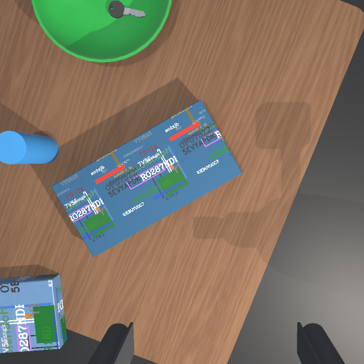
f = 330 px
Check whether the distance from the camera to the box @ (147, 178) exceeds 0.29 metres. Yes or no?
yes
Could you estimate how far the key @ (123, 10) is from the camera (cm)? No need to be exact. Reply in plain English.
The key @ (123, 10) appears at a camera distance of 39 centimetres.
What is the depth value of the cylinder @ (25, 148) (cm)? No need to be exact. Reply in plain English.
Along the camera's viewing axis, the cylinder @ (25, 148) is 34 centimetres out.
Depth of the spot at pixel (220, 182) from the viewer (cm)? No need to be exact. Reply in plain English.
The depth of the spot at pixel (220, 182) is 37 centimetres.
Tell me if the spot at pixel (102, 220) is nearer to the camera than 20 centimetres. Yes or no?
no
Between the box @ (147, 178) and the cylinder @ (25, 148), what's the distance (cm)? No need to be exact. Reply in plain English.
distance from the box @ (147, 178) to the cylinder @ (25, 148) is roughly 13 centimetres
